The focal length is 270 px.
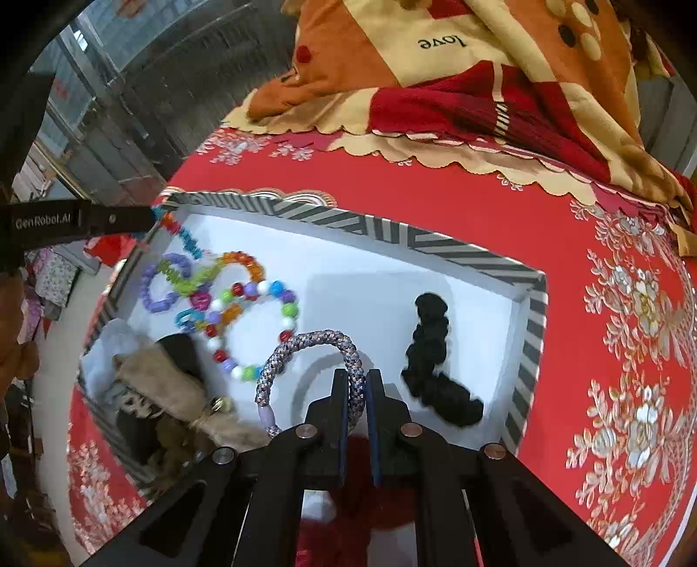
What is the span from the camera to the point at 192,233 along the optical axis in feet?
0.76

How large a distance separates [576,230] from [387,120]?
0.688 feet

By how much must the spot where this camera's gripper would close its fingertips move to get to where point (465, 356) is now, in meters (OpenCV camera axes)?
(0.064, -0.010, 0.014)

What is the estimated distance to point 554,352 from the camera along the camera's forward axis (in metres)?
0.14

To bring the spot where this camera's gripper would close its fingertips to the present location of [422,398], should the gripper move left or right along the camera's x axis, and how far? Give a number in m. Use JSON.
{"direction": "right", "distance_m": 0.034}

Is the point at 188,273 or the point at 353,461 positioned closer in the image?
the point at 353,461

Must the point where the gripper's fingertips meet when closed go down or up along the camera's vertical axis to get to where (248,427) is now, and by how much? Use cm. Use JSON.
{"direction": "down", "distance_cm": 3.0}

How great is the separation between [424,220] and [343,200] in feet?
0.23

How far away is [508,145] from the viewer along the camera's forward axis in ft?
0.66

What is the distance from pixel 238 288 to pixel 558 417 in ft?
0.74

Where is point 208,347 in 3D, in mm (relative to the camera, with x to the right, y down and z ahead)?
(-99, 26, 166)

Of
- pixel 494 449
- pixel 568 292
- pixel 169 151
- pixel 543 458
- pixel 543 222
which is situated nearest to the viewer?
pixel 494 449

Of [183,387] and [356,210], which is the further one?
[356,210]

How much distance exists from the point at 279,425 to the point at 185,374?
0.07 metres

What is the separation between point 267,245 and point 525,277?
0.18 metres

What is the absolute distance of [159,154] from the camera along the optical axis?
0.74 m

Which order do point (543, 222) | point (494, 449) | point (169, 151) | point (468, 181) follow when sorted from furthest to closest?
point (169, 151) → point (468, 181) → point (543, 222) → point (494, 449)

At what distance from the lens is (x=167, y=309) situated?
7.87 inches

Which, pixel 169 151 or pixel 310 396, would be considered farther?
pixel 169 151

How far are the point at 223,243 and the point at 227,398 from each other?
0.437 feet

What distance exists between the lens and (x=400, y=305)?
0.530ft

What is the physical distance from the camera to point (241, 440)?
12.5 cm

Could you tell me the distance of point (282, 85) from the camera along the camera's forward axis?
289mm

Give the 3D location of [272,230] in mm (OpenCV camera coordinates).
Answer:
(-63, -64, 204)

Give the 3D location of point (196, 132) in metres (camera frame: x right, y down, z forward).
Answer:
(-0.529, -0.604, 0.654)

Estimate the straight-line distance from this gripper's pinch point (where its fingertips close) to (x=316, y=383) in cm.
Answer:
3.3

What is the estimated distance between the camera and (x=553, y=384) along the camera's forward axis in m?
0.13
